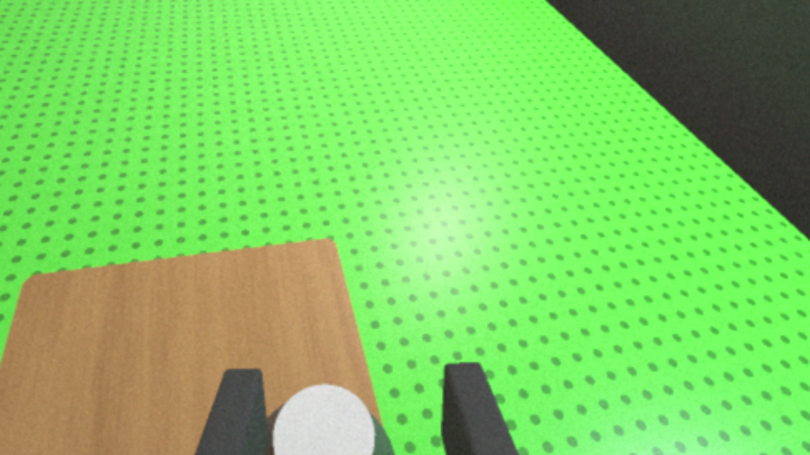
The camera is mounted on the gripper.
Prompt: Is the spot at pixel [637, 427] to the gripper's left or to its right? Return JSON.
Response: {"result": "right"}

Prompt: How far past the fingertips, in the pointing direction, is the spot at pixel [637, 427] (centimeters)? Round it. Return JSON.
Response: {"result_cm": 12}

